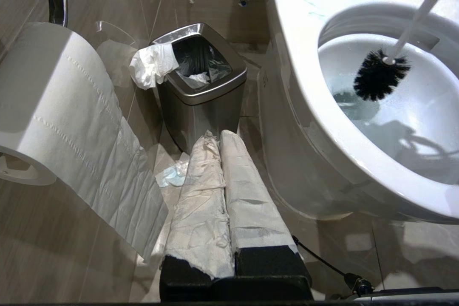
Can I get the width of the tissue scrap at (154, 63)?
approximately 10.8 centimetres
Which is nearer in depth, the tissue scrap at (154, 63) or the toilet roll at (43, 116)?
the toilet roll
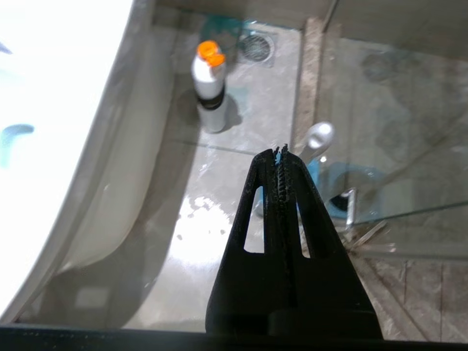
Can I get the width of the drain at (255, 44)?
approximately 8.1 centimetres
